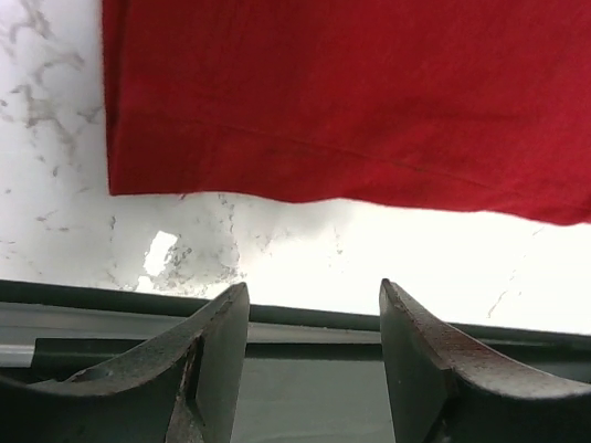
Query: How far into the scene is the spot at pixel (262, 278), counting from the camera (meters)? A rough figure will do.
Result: 0.16m
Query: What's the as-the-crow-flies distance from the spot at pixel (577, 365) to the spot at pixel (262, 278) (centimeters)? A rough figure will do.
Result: 33cm
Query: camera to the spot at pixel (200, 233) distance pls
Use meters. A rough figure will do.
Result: 0.14m
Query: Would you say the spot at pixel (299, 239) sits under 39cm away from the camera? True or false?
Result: true
